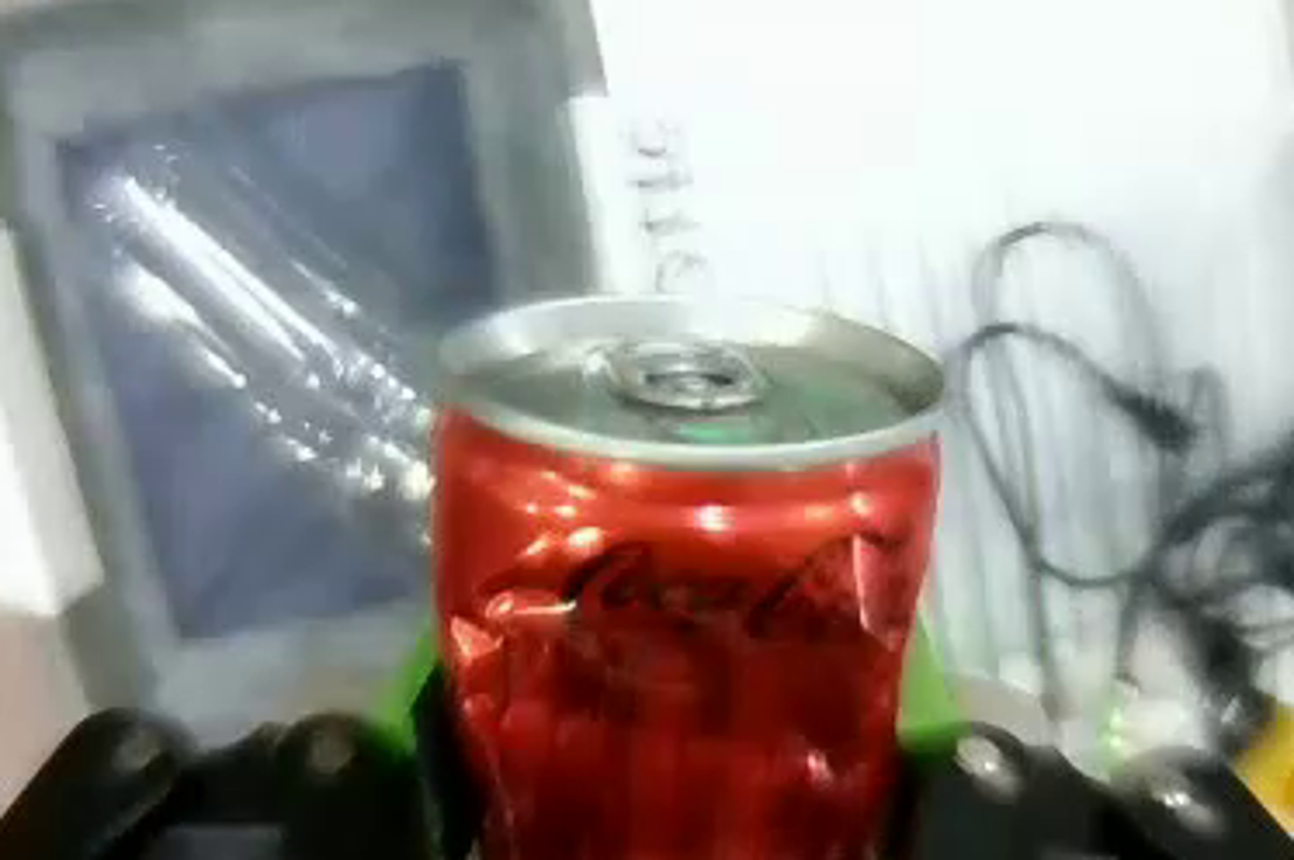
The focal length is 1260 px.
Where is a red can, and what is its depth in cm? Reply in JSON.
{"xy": [688, 487], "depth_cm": 10.6}
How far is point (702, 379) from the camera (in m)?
0.13
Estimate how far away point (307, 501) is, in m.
0.48
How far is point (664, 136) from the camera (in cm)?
43.7
